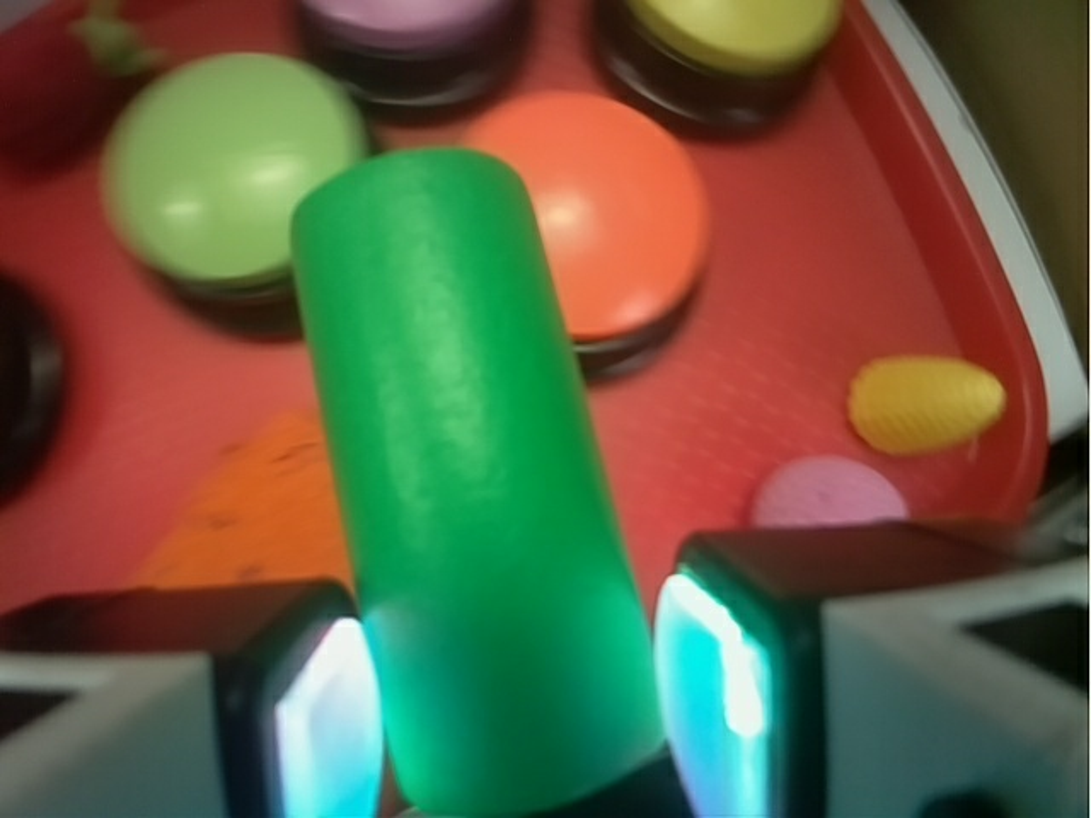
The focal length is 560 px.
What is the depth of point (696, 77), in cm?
17.5
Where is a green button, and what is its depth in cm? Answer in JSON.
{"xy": [230, 162], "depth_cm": 14.9}
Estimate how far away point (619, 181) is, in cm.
15.5
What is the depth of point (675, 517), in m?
0.182
